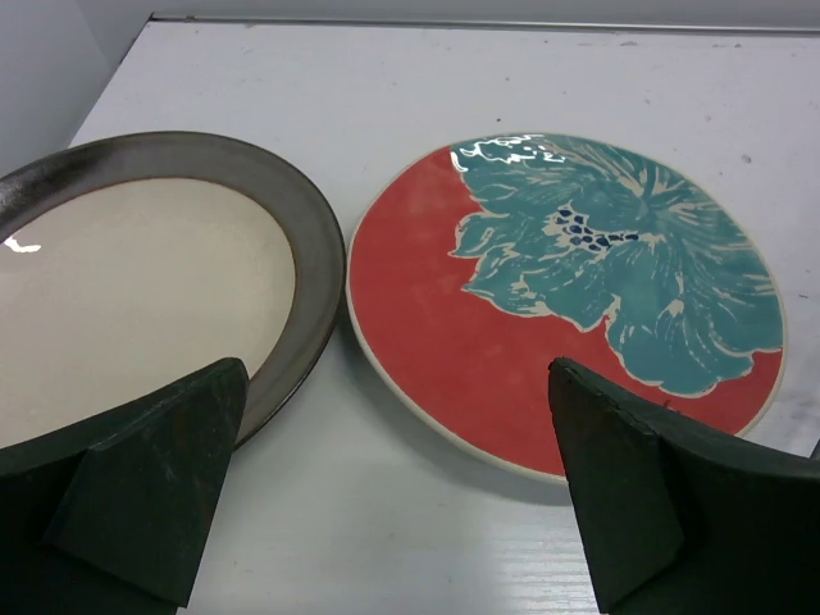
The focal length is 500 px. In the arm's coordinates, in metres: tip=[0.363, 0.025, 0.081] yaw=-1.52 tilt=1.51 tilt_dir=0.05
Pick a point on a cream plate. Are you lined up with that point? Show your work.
Cream plate: pixel (128, 308)
Spot straight below the gripper: (401, 467)
Gap right in the picture ~ -0.147 m
Gap up in the picture ~ 0.086 m
Picture right, in the arm's axes = (cos(yaw), sin(yaw)) = (cos(-1.52), sin(-1.52)) = (0.051, -0.999)
Picture up, in the arm's axes = (-sin(yaw), cos(yaw)) = (0.999, 0.051)
Move = gap right * picture right + gap up * picture up = -0.147 * (0.051, -0.999) + 0.086 * (0.999, 0.051) = (0.078, 0.151) m
New position = tip + move = (0.363, 0.025) + (0.078, 0.151) = (0.441, 0.176) m
Distance to move = sqrt(0.078**2 + 0.151**2) = 0.170 m
Lined up (within 0.02 m)? 0.170 >= 0.02, so no
